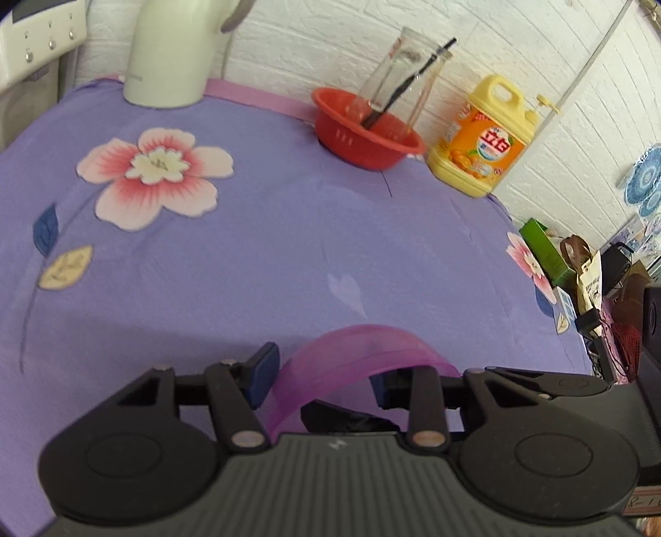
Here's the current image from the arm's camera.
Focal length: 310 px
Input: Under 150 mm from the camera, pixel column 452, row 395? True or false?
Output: true
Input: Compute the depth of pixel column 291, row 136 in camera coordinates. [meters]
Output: 0.396
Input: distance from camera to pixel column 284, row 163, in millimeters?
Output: 343
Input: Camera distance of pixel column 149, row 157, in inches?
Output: 9.9
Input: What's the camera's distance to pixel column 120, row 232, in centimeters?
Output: 19.1
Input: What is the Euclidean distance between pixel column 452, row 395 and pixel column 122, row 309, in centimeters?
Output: 19.2
